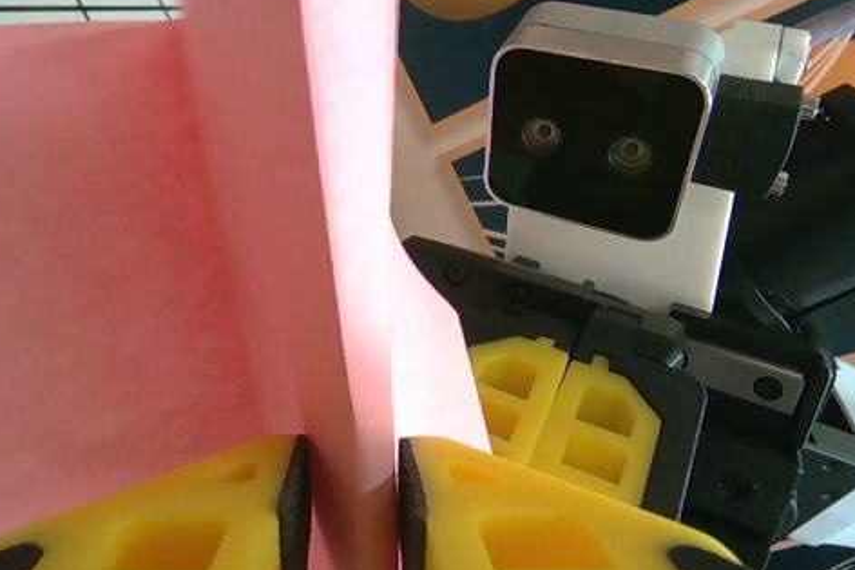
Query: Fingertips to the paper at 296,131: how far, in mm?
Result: 47 mm
